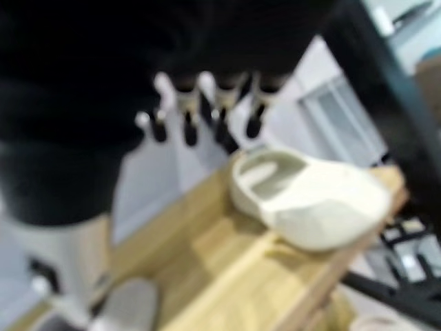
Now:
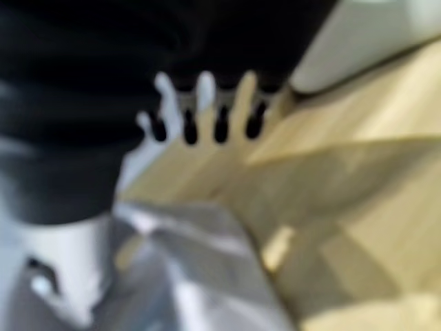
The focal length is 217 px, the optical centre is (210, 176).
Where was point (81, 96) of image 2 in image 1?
on the gripper
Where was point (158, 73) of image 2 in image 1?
on the gripper
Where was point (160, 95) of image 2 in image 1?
on the gripper
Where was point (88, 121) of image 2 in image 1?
on the gripper
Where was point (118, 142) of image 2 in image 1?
on the gripper
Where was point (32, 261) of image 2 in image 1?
on the gripper
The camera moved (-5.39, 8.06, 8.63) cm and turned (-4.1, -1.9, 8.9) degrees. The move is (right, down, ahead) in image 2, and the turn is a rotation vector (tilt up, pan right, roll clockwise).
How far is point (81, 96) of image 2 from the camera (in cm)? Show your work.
In image 1: it moves with the camera, so can't triangulate
Estimated depth ≈ 5.5 cm
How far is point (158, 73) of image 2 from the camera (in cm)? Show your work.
In image 1: it moves with the camera, so can't triangulate
Estimated depth ≈ 6.4 cm
